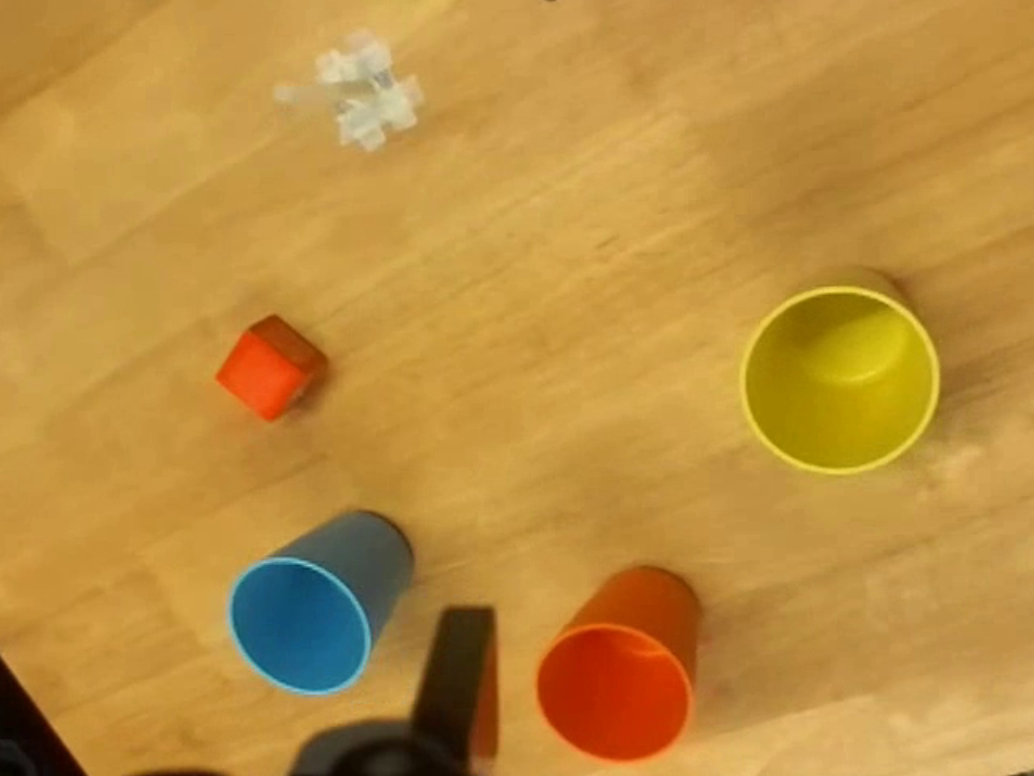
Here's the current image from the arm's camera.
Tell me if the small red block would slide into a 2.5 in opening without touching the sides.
yes
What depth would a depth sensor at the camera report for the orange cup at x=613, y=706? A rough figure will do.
around 23 in
